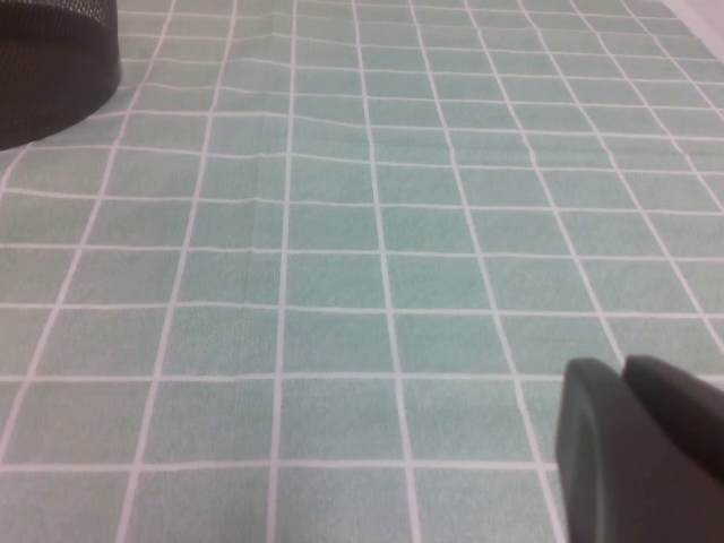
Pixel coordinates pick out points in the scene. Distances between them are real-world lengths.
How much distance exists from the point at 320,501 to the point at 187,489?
5.2 cm

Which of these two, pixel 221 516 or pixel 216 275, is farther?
pixel 216 275

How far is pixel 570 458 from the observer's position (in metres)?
0.12

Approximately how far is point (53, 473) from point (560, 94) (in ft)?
1.62

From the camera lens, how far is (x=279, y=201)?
1.420ft

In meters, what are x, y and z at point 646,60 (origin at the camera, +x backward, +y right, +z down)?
(-0.663, 0.275, -0.217)

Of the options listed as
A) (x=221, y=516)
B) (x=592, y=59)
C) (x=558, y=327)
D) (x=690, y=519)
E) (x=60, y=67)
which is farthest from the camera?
(x=592, y=59)

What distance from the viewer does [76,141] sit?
465 millimetres

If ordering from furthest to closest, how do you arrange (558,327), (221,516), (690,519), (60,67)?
1. (60,67)
2. (558,327)
3. (221,516)
4. (690,519)

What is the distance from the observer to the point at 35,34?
45.7 centimetres

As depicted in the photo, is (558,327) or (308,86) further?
(308,86)

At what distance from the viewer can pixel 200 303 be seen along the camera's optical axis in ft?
1.16

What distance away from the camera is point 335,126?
1.685 ft

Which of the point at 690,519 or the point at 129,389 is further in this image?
the point at 129,389

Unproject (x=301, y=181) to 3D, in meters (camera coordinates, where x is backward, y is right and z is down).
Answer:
(-0.452, -0.038, -0.069)

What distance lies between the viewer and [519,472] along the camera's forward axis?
28.8cm

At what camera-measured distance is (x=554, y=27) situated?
707 millimetres

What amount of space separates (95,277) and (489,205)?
24.4 cm

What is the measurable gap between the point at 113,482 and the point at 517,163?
34.9 centimetres

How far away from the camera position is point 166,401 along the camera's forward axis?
11.85 inches

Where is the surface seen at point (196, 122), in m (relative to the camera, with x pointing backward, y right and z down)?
(-0.503, -0.119, -0.120)

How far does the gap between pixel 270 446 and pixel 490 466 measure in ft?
0.30

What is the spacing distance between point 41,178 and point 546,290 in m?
0.31
